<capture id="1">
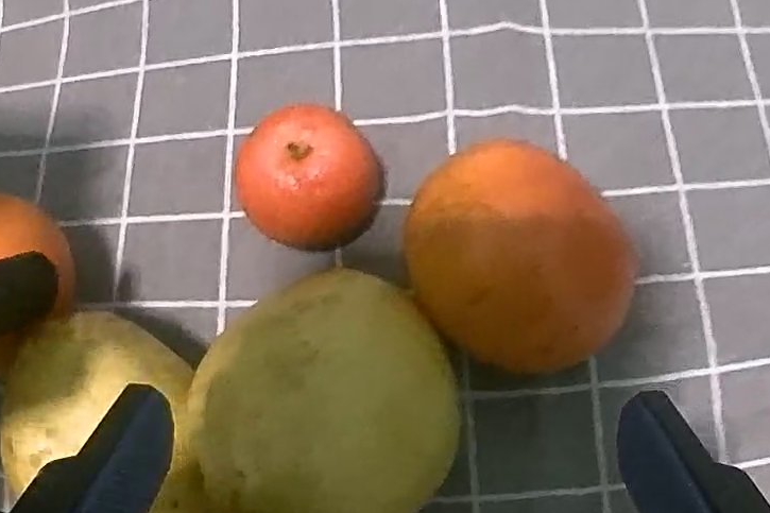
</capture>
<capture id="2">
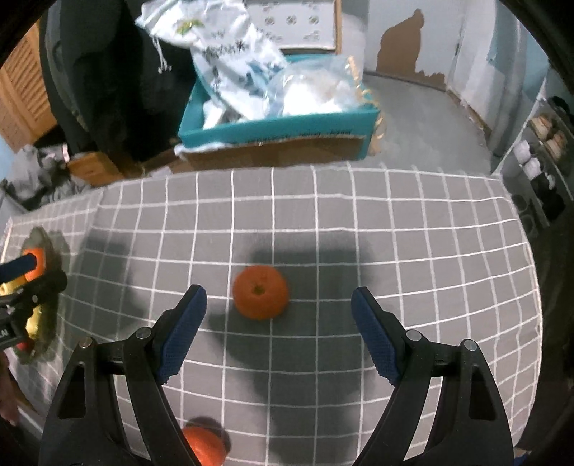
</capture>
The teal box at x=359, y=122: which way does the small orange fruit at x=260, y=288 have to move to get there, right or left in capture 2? right
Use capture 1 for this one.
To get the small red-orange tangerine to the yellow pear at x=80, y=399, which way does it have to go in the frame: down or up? down
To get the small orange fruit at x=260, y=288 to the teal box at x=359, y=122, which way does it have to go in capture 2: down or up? up
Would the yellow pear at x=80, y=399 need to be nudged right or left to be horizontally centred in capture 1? right
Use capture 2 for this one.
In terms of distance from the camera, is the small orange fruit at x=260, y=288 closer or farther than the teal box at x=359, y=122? closer
